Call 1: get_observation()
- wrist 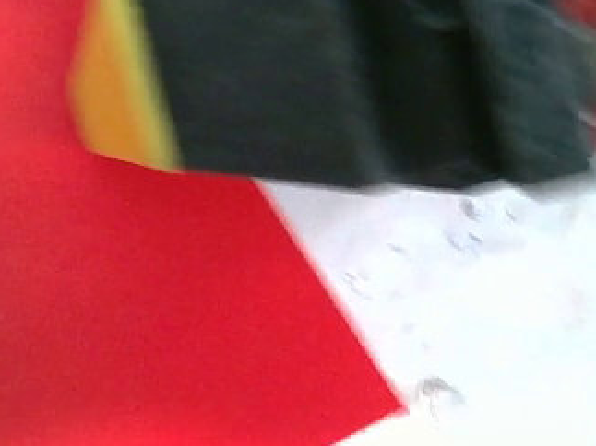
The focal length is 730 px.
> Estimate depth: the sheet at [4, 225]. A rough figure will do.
The camera is 15 cm from the sheet at [4, 225].
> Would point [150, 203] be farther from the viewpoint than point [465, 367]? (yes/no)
No.
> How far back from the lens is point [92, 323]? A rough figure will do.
The depth is 16 cm.
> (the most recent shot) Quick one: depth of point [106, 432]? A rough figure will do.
Roughly 16 cm from the viewpoint.
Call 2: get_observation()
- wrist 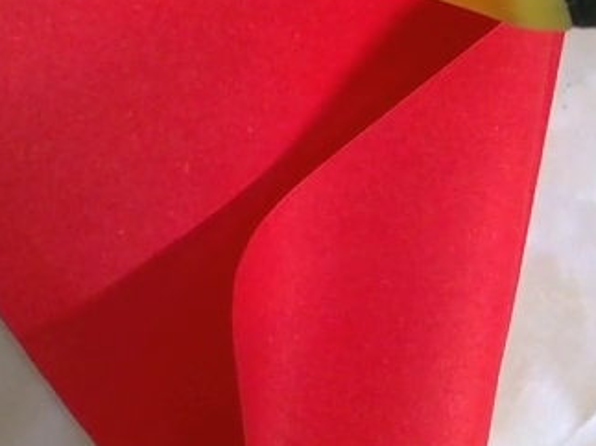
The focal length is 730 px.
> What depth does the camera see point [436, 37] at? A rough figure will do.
Maybe 11 cm.
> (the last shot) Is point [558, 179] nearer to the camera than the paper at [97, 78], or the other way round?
The paper at [97, 78], by the look of it.
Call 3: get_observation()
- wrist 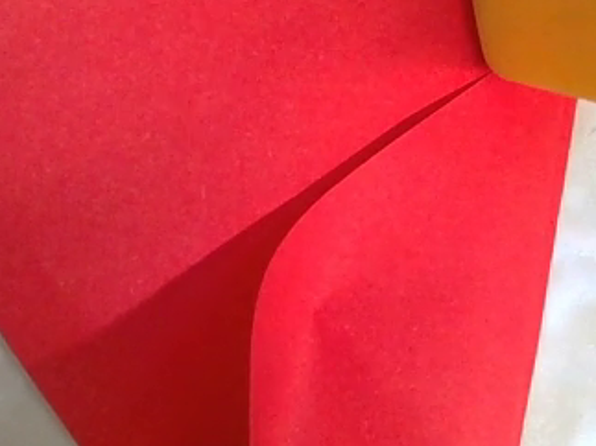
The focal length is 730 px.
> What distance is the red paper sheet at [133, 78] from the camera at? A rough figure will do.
Looks like 9 cm.
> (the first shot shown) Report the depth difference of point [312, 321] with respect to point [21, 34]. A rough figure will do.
Point [312, 321] is farther by 3 cm.
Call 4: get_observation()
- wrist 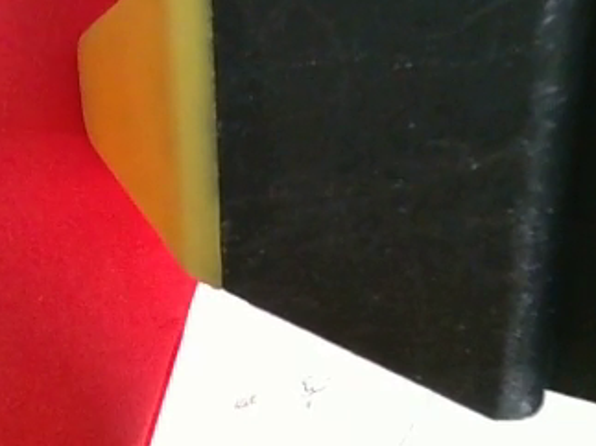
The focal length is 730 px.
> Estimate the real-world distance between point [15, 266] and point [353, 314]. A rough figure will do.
It comes to 6 cm.
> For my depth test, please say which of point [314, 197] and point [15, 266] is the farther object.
Point [15, 266] is the more distant one.
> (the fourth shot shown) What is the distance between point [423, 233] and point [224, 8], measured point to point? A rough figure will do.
Just about 3 cm.
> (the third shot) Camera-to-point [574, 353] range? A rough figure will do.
About 12 cm from the camera.
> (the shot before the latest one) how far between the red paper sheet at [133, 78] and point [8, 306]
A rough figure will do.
Somewhere around 3 cm.
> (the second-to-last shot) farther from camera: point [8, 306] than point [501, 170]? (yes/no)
No.
